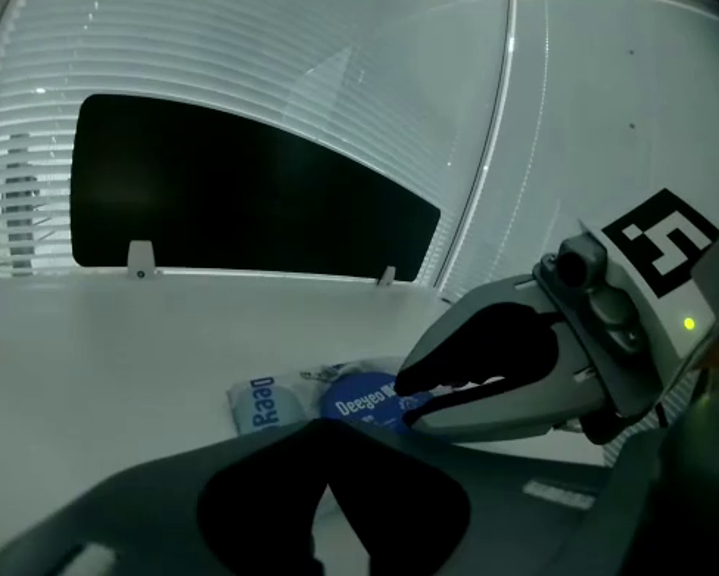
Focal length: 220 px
Depth of the surface at (189, 432) from the viewer?
9.5 centimeters

Is the surface at (509, 234) nearer to the point the photo was taken from than the surface at (419, 118)?
no

need distance the surface at (251, 288) to the surface at (463, 422)
32.3 centimeters

Could you tell me how far apart the surface at (419, 118) and the surface at (189, 432) really are?
66.1 centimeters

From the camera's point of view, which is nearer: the surface at (507, 143) or the surface at (251, 288)?
the surface at (251, 288)

The surface at (463, 422) — depth?
9.1 centimeters

how far is it the surface at (509, 234) to the surface at (507, 143)
32.0 centimeters

